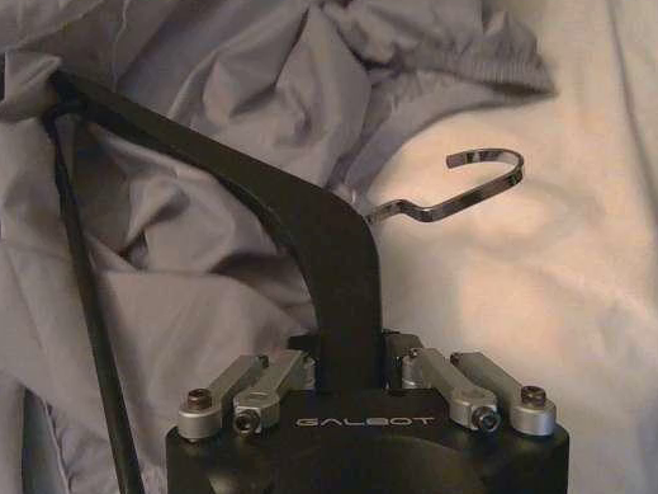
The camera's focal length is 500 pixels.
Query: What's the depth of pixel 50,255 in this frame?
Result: 25.0 cm
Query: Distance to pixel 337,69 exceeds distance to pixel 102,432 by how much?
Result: 12.9 cm
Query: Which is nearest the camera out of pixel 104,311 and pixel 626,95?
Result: pixel 104,311
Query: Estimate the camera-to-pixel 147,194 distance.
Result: 27.7 cm
